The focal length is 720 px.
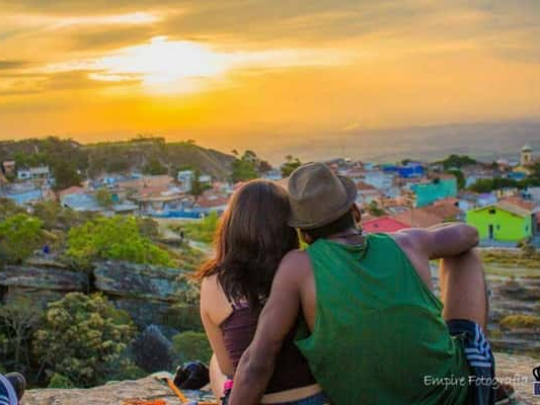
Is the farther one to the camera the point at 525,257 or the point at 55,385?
the point at 525,257

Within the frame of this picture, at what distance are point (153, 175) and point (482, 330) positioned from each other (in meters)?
45.2

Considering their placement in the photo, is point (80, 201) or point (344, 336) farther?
point (80, 201)

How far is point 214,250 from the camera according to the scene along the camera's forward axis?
2.02 meters

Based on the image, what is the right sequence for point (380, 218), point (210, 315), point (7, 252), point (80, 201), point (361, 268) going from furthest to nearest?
point (80, 201) → point (380, 218) → point (7, 252) → point (210, 315) → point (361, 268)

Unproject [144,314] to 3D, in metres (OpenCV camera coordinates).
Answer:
(-2.23, 1.99, 12.72)

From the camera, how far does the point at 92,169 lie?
54.5 meters

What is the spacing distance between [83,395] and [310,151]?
38.5m

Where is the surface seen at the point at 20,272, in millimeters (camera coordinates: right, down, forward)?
(-4744, 1340, 13616)

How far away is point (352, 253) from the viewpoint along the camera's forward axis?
1672 millimetres

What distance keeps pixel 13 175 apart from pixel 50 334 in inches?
1531

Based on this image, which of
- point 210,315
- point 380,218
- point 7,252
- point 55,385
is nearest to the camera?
point 210,315

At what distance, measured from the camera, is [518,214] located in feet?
74.3

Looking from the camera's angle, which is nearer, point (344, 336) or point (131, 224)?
point (344, 336)

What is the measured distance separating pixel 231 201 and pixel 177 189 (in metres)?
35.8

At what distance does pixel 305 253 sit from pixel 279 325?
0.18 meters

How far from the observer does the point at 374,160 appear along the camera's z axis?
43172mm

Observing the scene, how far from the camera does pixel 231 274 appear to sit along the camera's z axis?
74.5 inches

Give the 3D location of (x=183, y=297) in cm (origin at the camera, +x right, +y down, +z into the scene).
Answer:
(-151, 166, 1260)

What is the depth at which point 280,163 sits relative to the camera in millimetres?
44198

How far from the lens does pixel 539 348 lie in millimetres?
10972

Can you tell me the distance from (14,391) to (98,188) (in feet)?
112

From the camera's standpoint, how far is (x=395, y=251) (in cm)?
170
